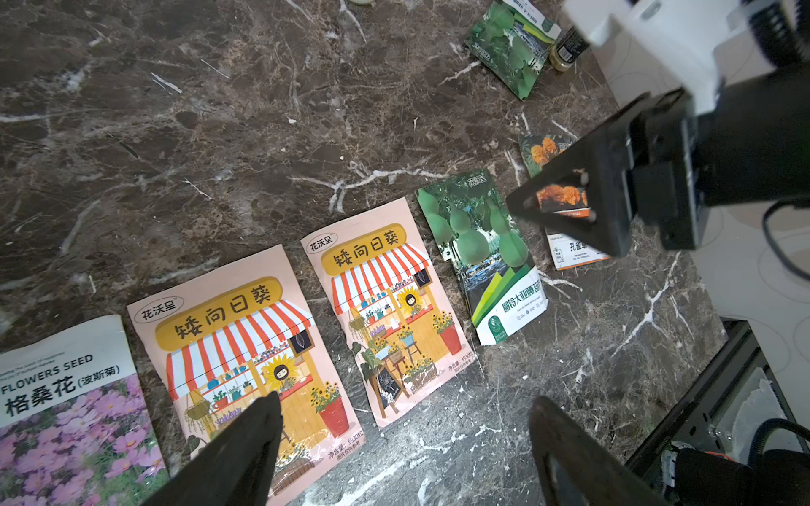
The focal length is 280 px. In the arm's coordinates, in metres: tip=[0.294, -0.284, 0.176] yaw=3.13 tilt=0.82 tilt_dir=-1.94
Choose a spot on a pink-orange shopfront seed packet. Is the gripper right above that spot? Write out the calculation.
Pink-orange shopfront seed packet: pixel (406, 341)
Going straight down, the gripper lands at: (335, 370)
Error right in the picture ≈ 0.064 m
Error up in the picture ≈ 0.022 m
Picture right, in the arm's axes = (cos(yaw), sin(yaw)) = (cos(3.13), sin(3.13)) = (-1.000, 0.012)
Picture up, in the arm's axes = (-sin(yaw), cos(yaw)) = (-0.012, -1.000)
Move = error right × picture right + error up × picture up = 0.064 × (-1.000, 0.012) + 0.022 × (-0.012, -1.000) = (-0.064, -0.021) m
Target = tip + move = (0.294, -0.284) + (-0.064, -0.021) = (0.230, -0.305) m
Length of the move = √((-0.064)² + (-0.021)²) = 0.067 m
Lined up (within 0.02 m)? 0.067 ≥ 0.02, so no
